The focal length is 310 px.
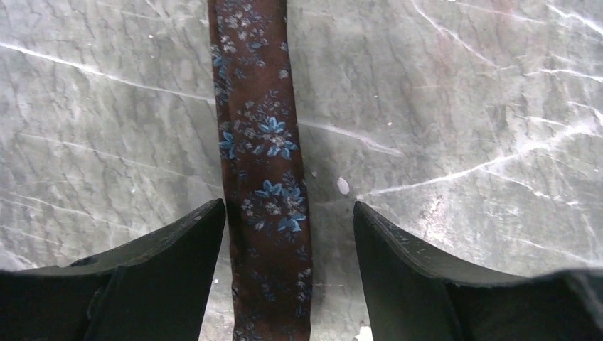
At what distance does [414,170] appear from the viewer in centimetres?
15.1

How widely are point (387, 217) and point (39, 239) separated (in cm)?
18.4

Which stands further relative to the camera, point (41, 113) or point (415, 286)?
point (41, 113)

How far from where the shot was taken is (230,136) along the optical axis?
14.2 cm

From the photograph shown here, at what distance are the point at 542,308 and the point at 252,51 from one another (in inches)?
5.38

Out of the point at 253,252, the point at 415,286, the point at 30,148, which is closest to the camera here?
the point at 415,286

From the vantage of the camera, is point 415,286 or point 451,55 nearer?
point 415,286

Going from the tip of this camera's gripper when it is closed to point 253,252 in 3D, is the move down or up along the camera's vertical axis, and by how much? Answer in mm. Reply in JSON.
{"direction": "down", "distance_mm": 19}

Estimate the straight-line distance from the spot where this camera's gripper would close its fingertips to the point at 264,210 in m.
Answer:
0.01

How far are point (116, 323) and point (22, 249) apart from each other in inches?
5.91

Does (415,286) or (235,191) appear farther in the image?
(235,191)

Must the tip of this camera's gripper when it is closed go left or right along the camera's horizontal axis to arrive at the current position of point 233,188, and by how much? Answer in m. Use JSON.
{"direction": "left", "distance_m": 0.025}

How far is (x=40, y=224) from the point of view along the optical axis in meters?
0.16

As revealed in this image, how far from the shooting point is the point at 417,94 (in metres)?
0.15

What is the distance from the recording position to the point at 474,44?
0.15m

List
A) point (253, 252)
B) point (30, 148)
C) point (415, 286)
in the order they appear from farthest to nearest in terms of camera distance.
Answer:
1. point (30, 148)
2. point (253, 252)
3. point (415, 286)

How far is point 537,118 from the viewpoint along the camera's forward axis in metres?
0.15

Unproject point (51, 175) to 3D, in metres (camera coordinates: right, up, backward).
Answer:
(-0.133, -0.002, -0.161)

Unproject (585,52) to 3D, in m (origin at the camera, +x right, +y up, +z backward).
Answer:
(0.136, 0.057, -0.145)

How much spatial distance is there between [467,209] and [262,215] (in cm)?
10.1

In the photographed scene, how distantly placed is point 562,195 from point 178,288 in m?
0.17

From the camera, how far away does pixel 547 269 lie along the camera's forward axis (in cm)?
15.0

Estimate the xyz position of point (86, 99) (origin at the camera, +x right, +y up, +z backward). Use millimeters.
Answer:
(-112, 38, -159)

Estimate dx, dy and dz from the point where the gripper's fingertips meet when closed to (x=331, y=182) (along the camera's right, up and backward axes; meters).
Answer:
(0.021, 0.012, -0.004)

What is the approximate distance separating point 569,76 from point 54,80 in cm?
25.9

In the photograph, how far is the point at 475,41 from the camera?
0.483 feet

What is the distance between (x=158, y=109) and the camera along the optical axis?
15.7 cm
